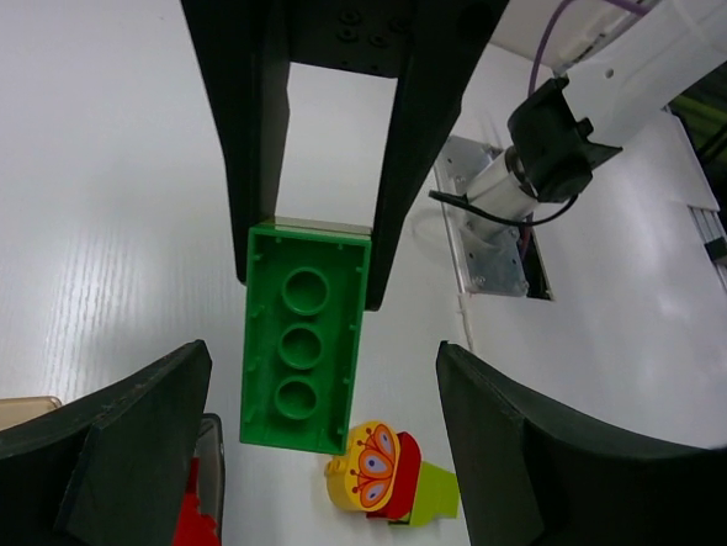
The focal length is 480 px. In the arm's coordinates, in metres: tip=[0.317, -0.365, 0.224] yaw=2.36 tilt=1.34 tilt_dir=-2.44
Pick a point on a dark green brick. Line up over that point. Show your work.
Dark green brick: pixel (303, 345)
Spot straight below the gripper: (321, 356)
Error right in the image ~ -0.008 m
Error up in the image ~ -0.001 m
Image right, in the arm's axes = (cos(yaw), sin(yaw)) = (cos(2.36), sin(2.36)) = (-0.710, 0.704)
Image up, in the arm's axes = (-sin(yaw), cos(yaw)) = (-0.704, -0.710)
Move = error right * image right + error up * image up = -0.008 * (-0.710, 0.704) + (-0.001) * (-0.704, -0.710) = (0.006, -0.005) m
Target = tip + move = (0.317, -0.365) + (0.006, -0.005) = (0.323, -0.370) m
Length of the move = sqrt(0.006**2 + (-0.005)**2) = 0.008 m
Lined up already (within 0.02 m)? 0.008 < 0.02, so yes
